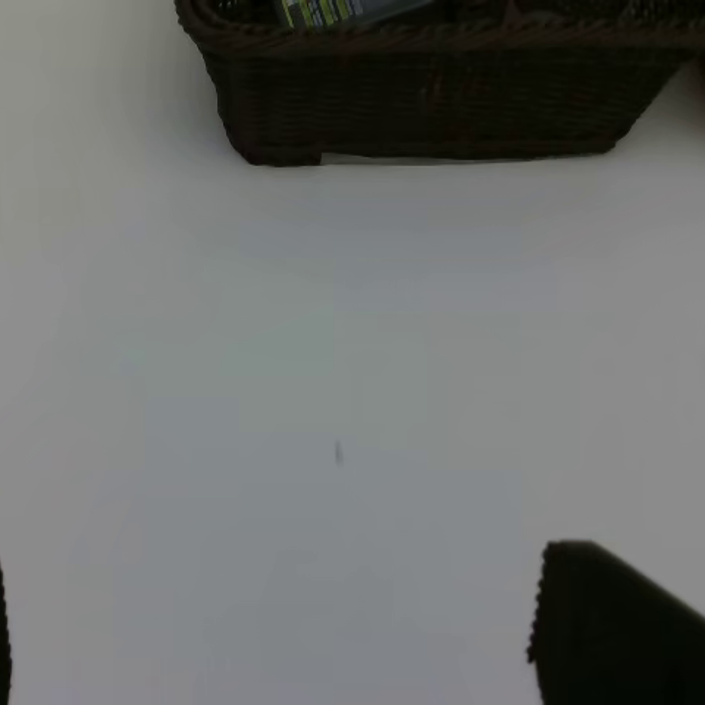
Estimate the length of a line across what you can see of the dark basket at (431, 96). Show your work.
Real size ~ 24.8 cm
Edges: (213, 83), (666, 83)
Apparent size = 666 - 213 = 453 px
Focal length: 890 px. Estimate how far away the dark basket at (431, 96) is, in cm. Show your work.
Depth = focal length * real size / apparent size = 890 * 24.8 / 453 = 48.7 cm
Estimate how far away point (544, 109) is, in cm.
50.4
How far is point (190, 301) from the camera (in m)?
0.472
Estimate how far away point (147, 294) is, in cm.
47.4
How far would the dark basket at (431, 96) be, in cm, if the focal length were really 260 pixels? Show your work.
Depth = focal length * real size / apparent size = 260 * 24.8 / 453 = 14.2 cm
